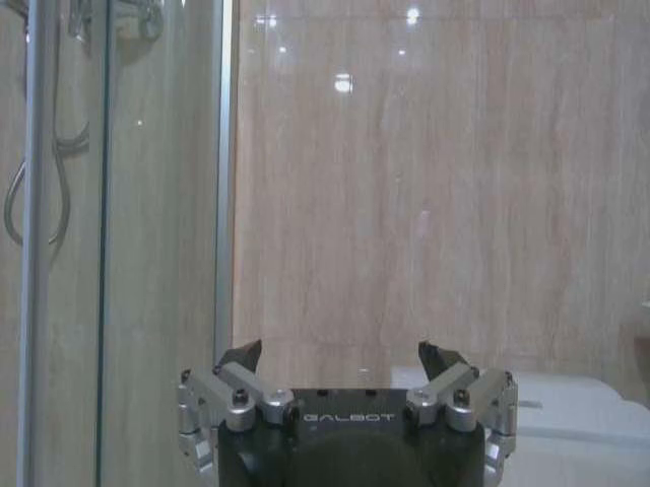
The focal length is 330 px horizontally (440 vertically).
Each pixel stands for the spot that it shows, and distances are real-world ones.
Going straight from the spot at (347, 367) to the spot at (452, 125) covers forty-eight centimetres.
In camera coordinates, the spot at (481, 125) has a depth of seventy-five centimetres.
distance from the spot at (481, 125) to the spot at (437, 275) is roughly twenty-eight centimetres
The spot at (561, 303) and the spot at (267, 223) are sixty-seven centimetres apart.
The picture puts the spot at (437, 275) at a depth of seventy-three centimetres.
